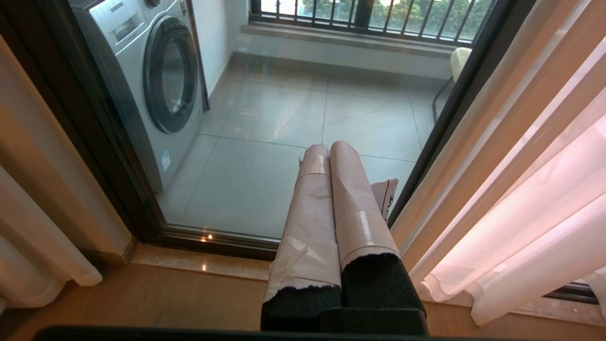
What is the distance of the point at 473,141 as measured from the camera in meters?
0.463

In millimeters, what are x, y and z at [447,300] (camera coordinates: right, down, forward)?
(488, 441, 1038)

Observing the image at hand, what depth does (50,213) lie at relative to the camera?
87.8 cm

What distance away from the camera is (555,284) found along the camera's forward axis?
752mm

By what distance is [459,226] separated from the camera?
2.130 feet

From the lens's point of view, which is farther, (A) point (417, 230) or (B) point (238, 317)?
(B) point (238, 317)

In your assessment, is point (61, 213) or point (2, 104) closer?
point (2, 104)

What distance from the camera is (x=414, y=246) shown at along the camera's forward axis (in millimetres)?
700

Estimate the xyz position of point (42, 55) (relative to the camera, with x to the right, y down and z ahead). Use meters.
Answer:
(-0.533, -0.237, 0.612)

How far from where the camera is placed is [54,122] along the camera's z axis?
0.717 m

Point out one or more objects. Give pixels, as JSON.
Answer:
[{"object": "washing machine", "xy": [151, 80]}]

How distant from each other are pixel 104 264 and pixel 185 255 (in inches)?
10.88

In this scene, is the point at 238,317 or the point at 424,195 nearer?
the point at 424,195

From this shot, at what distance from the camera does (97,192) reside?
888 millimetres

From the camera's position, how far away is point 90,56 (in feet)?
2.249

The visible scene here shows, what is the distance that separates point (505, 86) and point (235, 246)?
91.4cm

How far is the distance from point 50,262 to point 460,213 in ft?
3.743

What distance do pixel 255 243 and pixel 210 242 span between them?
161 millimetres
